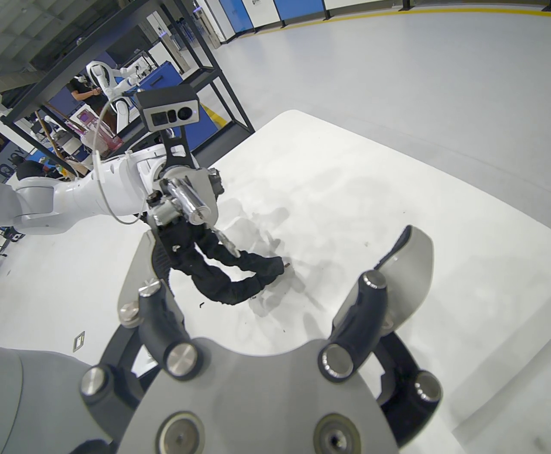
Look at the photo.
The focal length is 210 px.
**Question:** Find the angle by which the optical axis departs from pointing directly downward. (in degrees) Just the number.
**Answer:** 40

